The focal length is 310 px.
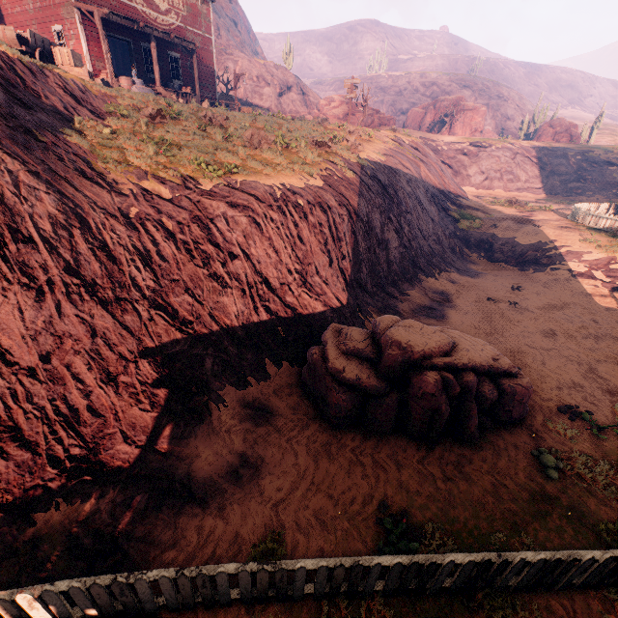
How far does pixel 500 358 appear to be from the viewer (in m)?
7.48

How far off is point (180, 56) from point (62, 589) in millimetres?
27911

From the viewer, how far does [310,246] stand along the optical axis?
1023cm

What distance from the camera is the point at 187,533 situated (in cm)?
512

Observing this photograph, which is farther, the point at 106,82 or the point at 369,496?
the point at 106,82

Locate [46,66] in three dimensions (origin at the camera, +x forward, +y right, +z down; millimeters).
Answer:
(11312, -9598, -8891)

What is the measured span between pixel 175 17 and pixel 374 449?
91.9 ft

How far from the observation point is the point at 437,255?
55.6ft

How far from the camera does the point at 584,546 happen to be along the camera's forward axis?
525 centimetres

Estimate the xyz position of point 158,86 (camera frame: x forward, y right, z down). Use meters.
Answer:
(18.66, -9.07, -13.44)

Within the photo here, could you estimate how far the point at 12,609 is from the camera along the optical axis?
3.70 m

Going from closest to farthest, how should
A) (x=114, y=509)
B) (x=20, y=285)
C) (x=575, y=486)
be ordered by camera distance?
(x=114, y=509)
(x=20, y=285)
(x=575, y=486)

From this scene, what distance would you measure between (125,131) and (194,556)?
12.8 meters

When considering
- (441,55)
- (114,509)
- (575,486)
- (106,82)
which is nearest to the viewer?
(114,509)

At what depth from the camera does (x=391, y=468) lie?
635cm

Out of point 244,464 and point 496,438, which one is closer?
point 244,464

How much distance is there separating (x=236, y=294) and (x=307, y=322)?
91.3 inches

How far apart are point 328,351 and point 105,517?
505cm

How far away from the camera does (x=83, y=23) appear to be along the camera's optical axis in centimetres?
1627

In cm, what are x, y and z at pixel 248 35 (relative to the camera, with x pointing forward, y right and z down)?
(5516, -1077, -4886)

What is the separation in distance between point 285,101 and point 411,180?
31.0 metres

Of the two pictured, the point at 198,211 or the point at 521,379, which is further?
the point at 198,211

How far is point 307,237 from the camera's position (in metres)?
10.2
